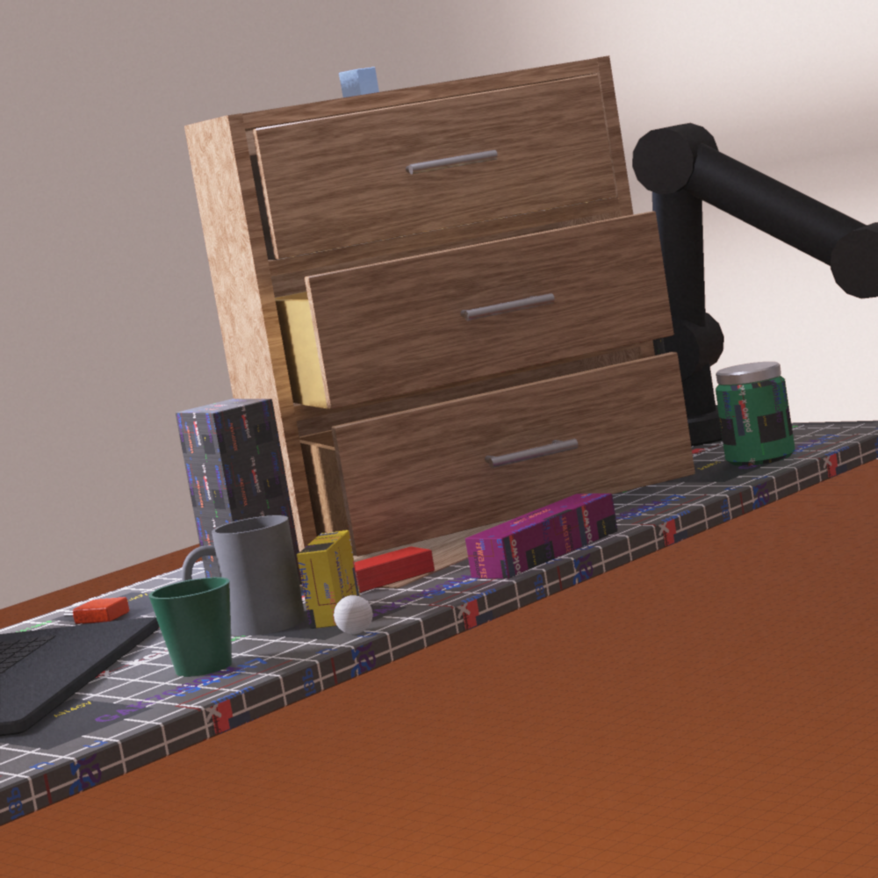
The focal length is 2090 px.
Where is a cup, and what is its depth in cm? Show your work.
Position in the image: (196, 624)
Edge pixels: (162, 634), (230, 620)
Span in pixels = √((230 - 162)² + (634 - 620)²) = 69 px
Real span ≈ 6.1 cm
Depth = focal length × real span / span in pixels = 2090 × 6.1 / 69 = 184.8 cm
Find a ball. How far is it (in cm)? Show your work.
Position in the image: (353, 615)
Edge pixels: (353, 595), (353, 633)
Span in pixels = 633 - 595 = 38 px
Real span ≈ 3.4 cm
Depth = focal length × real span / span in pixels = 2090 × 3.4 / 38 = 187.0 cm
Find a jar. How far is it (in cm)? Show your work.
Position in the image: (754, 413)
Edge pixels: (747, 364), (761, 464)
Span in pixels = √((761 - 747)² + (464 - 364)²) = 101 px
Real span ≈ 11.8 cm
Depth = focal length × real span / span in pixels = 2090 × 11.8 / 101 = 244.2 cm
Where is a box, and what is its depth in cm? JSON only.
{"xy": [327, 576], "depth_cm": 196.2}
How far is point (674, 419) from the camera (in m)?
2.321
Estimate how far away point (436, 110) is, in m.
2.279
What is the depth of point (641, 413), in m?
2.304
